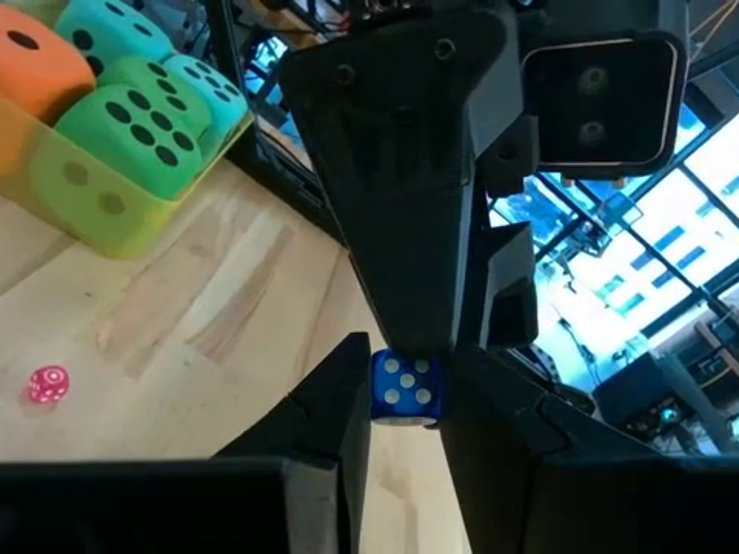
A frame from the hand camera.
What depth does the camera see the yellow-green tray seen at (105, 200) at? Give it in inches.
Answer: Approximately 12.5in.
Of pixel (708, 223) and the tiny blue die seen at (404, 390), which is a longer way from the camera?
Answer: Pixel (708, 223).
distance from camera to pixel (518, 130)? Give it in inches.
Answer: Approximately 6.4in.
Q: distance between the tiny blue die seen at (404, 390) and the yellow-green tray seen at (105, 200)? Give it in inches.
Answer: Approximately 11.4in.
